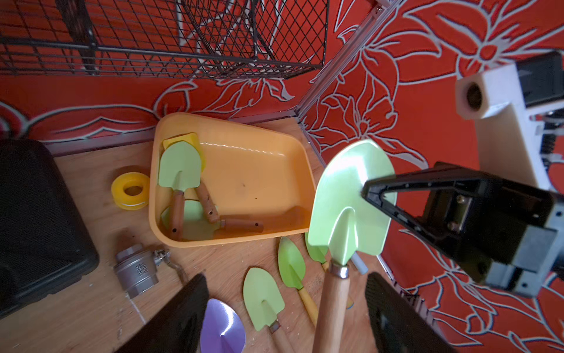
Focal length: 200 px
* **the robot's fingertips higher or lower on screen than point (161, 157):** lower
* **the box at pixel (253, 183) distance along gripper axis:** 0.369 meters
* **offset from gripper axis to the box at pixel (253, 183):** 0.080 meters to the left, 0.162 meters down
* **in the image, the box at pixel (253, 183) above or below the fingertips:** above
